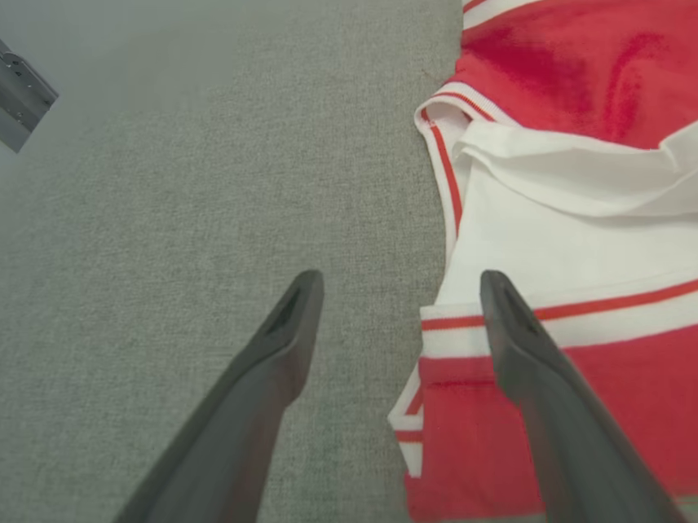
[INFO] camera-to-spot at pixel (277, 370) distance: 78 mm
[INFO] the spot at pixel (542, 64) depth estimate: 176 mm
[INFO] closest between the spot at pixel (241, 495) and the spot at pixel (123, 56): the spot at pixel (241, 495)
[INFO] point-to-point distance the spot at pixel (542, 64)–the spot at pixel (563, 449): 178 mm
